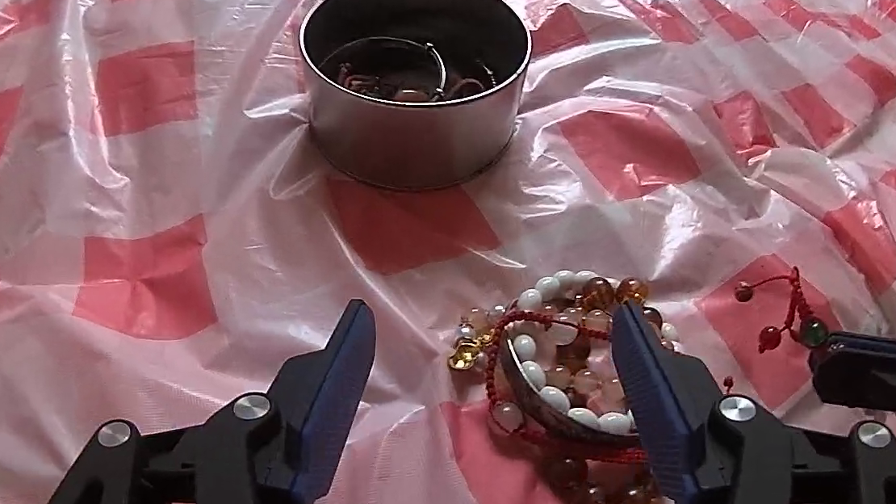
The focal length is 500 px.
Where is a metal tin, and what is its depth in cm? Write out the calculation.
Location: (392, 144)
Opposite edges: (306, 81), (524, 81)
Span in the image = 524 − 306 = 218 px
True span ≈ 8.3 cm
Distance = focal length × true span ÷ span in the image = 500 × 8.3 ÷ 218 = 19.0 cm
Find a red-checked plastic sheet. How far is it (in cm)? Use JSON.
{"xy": [96, 214], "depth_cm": 15.2}
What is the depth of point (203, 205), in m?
0.17
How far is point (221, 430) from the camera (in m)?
0.07
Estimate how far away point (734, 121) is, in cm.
28.0
